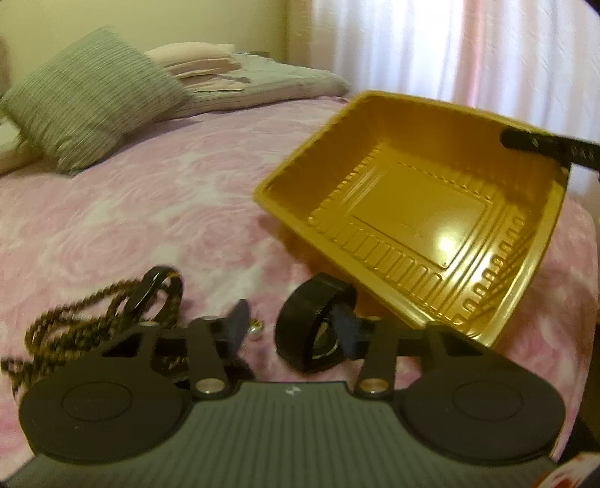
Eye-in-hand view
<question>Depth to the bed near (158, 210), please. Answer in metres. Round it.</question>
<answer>0.33 m</answer>
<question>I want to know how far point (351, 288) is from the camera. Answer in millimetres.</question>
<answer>168 mm</answer>
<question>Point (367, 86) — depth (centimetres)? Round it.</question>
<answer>149 cm</answer>
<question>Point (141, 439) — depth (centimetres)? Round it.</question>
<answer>4 cm</answer>
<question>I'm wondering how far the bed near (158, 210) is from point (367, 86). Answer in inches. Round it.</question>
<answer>63 in</answer>
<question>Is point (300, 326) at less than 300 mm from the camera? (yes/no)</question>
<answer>yes</answer>
